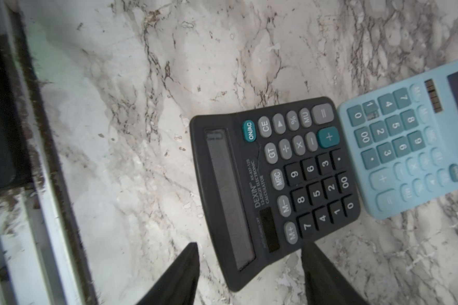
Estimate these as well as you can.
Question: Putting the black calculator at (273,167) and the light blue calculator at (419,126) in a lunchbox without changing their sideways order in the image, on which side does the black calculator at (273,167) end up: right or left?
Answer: Left

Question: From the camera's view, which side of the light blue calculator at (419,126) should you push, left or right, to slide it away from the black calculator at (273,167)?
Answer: Left

